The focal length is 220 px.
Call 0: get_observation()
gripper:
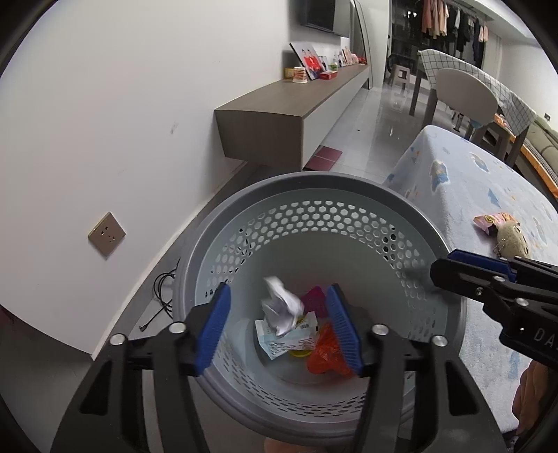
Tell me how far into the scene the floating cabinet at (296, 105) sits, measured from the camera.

60.8 cm or so.

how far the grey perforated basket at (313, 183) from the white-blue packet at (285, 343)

Around 24.4 cm, point to point.

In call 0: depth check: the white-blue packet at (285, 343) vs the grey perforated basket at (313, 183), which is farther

The white-blue packet is farther.

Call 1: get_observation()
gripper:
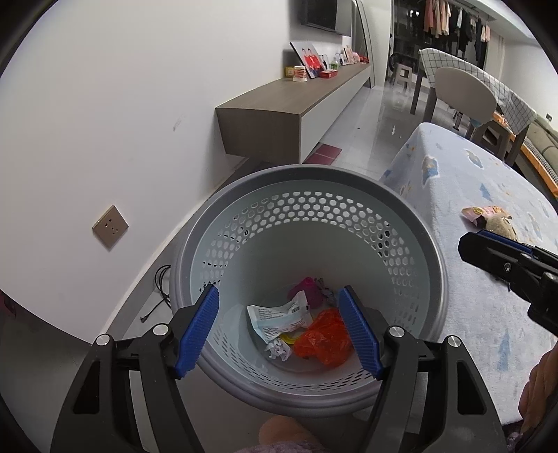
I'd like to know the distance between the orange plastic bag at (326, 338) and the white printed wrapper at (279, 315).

That's roughly 9.4 cm.

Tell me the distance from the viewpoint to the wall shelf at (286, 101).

It's about 63.8 cm away.

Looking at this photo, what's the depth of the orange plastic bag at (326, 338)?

Around 27.6 cm.

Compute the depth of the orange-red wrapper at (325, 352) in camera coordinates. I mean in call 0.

25.6 cm or so.

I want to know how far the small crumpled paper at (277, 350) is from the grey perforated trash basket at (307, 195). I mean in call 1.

Best guess: 25.3 cm.

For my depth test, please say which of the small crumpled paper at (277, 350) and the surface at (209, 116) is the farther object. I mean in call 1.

Farther: the surface at (209, 116)

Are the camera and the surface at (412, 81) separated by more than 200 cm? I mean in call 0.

yes

